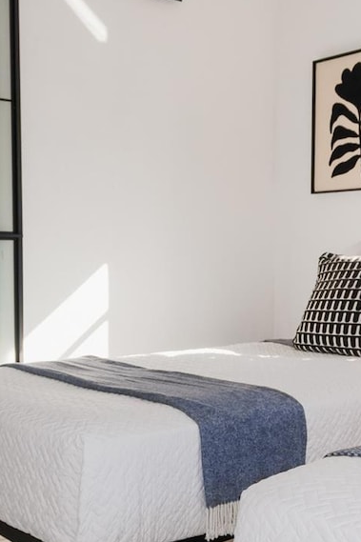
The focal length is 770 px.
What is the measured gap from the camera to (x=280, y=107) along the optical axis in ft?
14.4

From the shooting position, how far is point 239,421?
6.79 feet

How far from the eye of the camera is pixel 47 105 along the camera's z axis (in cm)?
346

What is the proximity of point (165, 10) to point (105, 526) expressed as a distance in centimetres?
285

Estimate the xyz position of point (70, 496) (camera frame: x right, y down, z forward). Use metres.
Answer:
(-0.25, 0.52, 1.75)

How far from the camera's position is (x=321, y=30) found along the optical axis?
13.6ft

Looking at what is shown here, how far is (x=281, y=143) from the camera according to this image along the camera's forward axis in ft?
14.4

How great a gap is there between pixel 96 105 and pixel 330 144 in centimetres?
125

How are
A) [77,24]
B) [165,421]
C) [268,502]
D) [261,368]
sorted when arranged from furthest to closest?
[77,24] > [261,368] > [165,421] > [268,502]

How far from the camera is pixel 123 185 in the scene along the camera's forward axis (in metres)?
3.75

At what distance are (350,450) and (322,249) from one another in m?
2.67

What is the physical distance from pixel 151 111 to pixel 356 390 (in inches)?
76.6

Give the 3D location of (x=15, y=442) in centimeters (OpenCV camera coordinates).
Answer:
(-42, 44, 195)

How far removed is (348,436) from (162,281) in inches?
68.8

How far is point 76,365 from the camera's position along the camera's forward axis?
2775mm

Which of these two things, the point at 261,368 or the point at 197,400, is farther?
the point at 261,368

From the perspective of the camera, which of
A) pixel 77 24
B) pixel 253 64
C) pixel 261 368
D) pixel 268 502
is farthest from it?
pixel 253 64

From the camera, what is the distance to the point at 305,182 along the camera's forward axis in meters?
4.26

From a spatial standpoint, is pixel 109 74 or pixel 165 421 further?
pixel 109 74

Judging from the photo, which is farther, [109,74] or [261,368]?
[109,74]

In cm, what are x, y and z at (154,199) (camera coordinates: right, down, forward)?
(-13, -36, 388)

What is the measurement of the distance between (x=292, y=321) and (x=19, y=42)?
207 cm

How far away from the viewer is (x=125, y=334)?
378 cm
